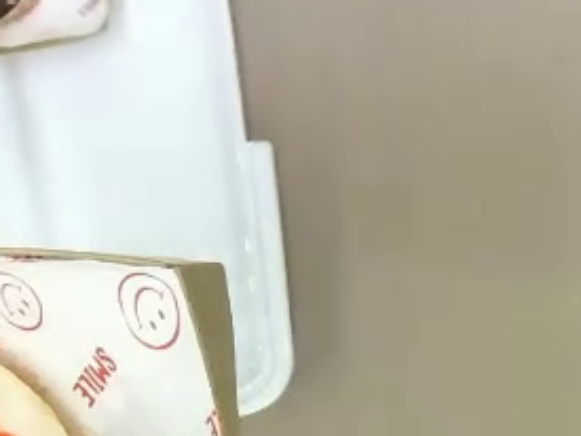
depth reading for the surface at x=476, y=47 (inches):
17.3
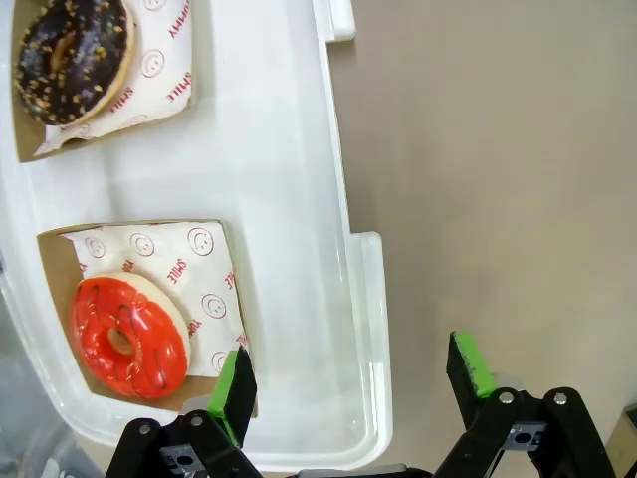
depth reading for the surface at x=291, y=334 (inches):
8.7
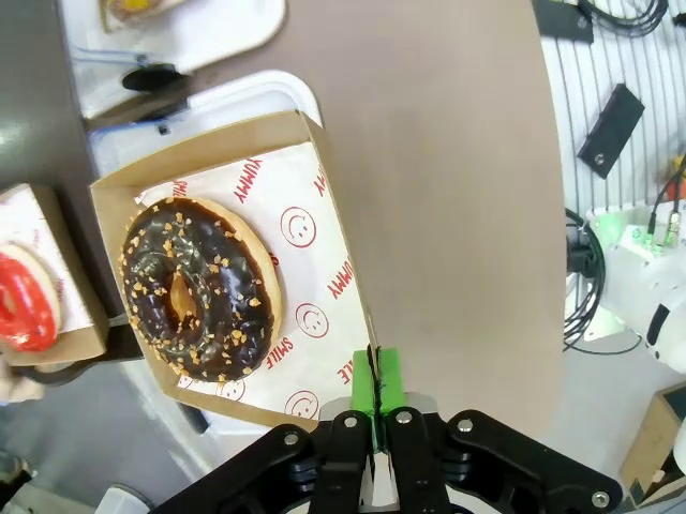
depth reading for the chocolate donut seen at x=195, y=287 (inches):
5.9
